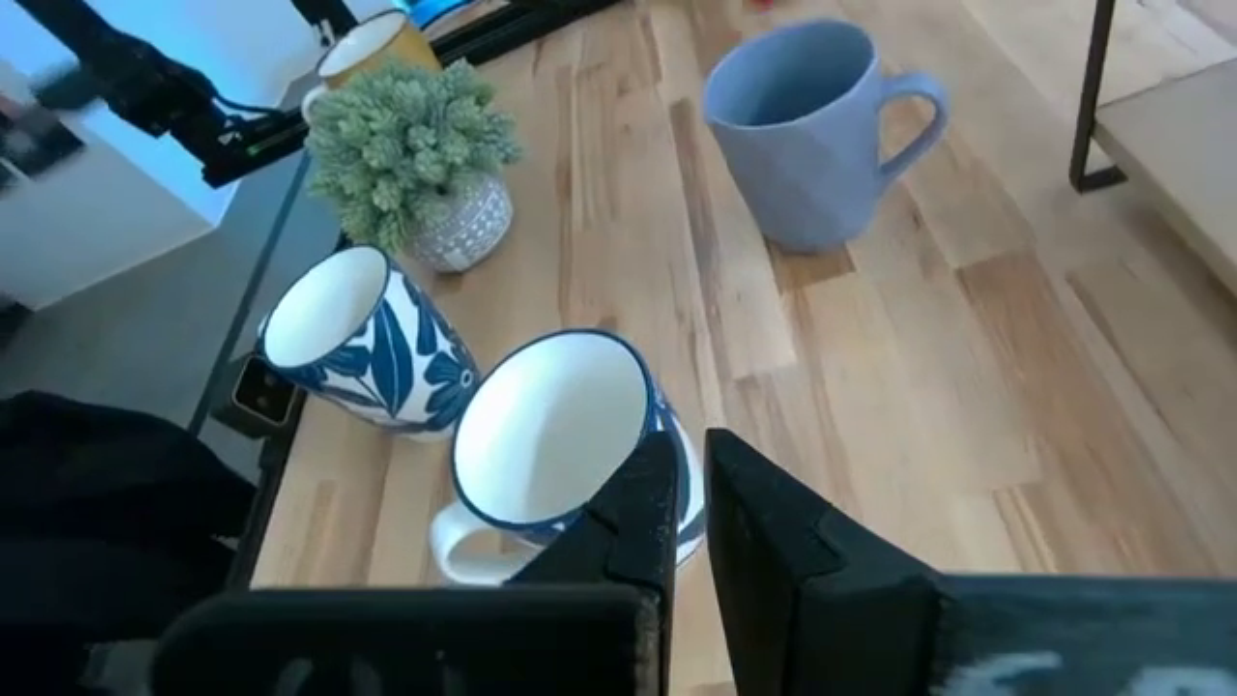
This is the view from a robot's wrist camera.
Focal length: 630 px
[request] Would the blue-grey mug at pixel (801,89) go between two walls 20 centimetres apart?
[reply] yes
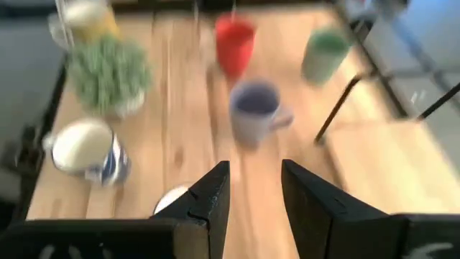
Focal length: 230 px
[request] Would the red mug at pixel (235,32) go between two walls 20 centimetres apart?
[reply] yes
